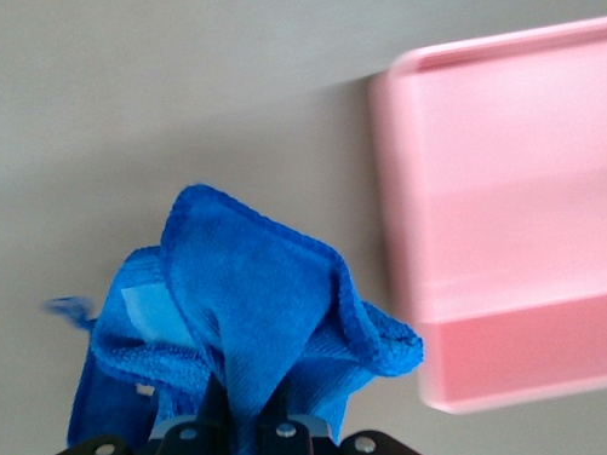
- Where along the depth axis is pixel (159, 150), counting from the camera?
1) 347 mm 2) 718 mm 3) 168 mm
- 1
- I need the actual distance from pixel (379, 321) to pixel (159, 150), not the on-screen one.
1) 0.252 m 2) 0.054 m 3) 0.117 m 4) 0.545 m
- 1
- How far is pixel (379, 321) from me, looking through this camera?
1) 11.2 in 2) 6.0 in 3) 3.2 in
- 2
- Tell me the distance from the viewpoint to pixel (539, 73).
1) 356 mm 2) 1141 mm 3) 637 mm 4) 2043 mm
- 1
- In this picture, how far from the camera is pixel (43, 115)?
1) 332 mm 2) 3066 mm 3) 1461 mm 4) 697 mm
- 1
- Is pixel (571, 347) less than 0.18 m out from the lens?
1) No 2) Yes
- 1
